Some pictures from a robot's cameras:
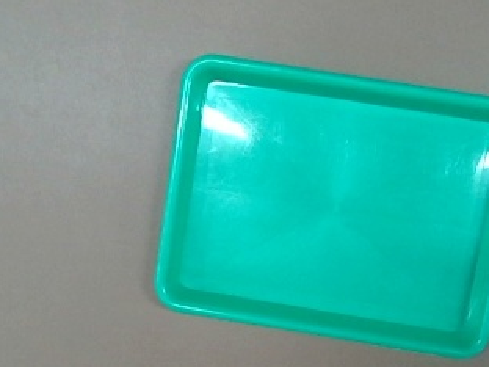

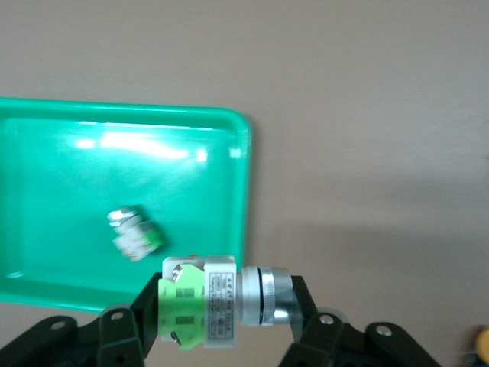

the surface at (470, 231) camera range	333 millimeters
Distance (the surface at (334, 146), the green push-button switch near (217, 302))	255 millimeters
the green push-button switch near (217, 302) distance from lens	131 millimeters
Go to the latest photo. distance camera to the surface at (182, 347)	128 millimeters
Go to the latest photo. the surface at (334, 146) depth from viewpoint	337 millimeters
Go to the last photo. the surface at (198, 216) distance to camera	358 millimeters
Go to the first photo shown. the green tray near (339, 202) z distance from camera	614 millimeters
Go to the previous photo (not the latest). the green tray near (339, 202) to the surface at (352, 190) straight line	18 millimeters
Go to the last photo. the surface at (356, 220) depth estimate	343 millimeters
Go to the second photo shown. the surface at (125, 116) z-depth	342 millimeters
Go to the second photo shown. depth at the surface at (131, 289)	376 millimeters
